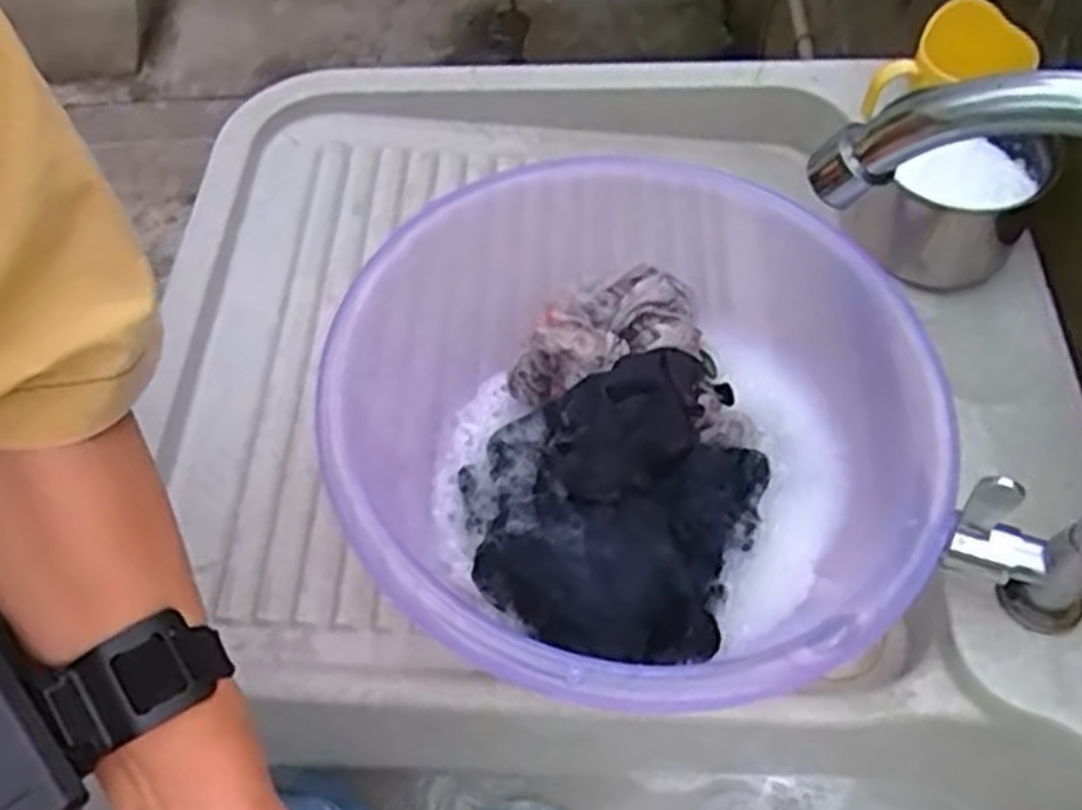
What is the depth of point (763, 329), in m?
0.491
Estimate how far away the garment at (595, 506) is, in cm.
49.4
